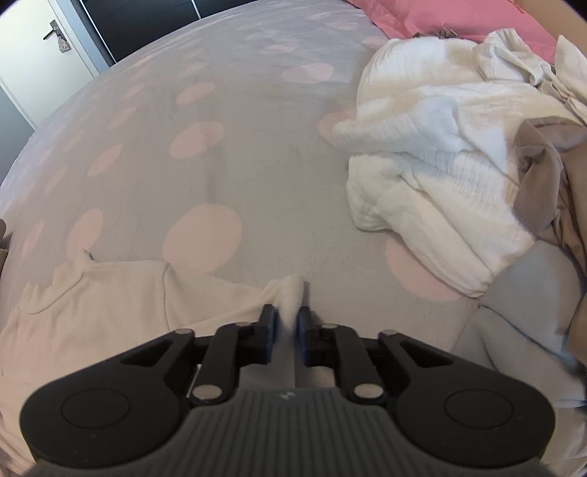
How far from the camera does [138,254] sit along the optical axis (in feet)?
0.746

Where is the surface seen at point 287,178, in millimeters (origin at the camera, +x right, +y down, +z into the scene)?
(-1, -59, 232)

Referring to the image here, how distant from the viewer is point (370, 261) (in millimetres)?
177

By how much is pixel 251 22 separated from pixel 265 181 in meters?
0.699

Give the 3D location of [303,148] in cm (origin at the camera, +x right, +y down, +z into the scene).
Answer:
(1.4, -9.3, 24.6)

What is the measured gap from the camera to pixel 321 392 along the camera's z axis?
0.057 m

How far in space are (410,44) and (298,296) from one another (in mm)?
319

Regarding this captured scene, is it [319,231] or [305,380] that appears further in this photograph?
[319,231]

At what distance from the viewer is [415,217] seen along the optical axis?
0.166 m

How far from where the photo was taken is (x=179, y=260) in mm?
213

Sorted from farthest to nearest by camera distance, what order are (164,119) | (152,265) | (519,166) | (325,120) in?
(164,119), (325,120), (152,265), (519,166)

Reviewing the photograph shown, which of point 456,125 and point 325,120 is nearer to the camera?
point 456,125

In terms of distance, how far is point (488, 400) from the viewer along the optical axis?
0.045m

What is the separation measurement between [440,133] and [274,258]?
0.142 m

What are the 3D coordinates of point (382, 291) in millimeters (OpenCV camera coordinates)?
(59, 27, 166)

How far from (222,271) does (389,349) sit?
0.147 metres

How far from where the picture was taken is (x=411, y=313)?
0.154 meters

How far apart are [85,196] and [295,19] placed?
0.629 metres

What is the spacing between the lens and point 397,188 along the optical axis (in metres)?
0.171

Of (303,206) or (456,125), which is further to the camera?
(303,206)

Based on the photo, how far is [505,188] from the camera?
0.135 meters

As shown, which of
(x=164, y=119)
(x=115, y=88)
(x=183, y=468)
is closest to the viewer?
(x=183, y=468)

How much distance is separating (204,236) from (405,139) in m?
0.169
